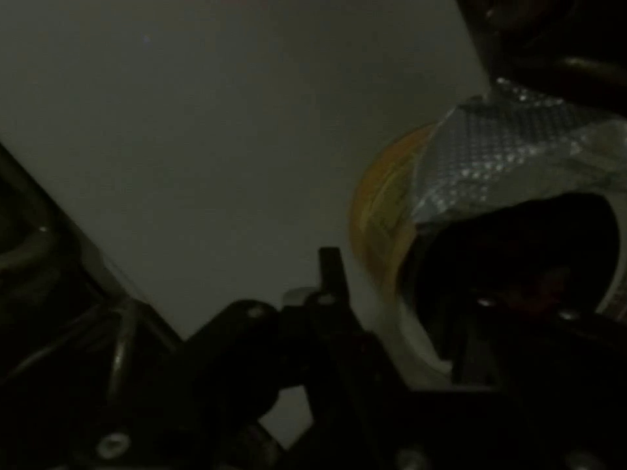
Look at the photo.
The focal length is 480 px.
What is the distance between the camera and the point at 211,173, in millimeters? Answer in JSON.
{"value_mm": 190}
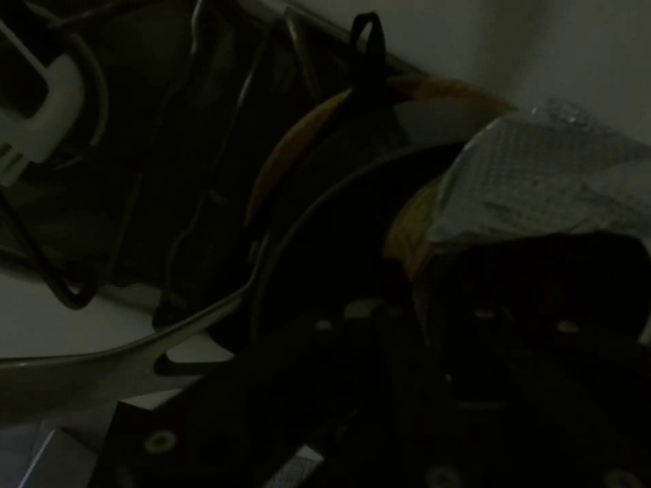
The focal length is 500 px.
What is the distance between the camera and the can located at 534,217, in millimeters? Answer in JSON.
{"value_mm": 127}
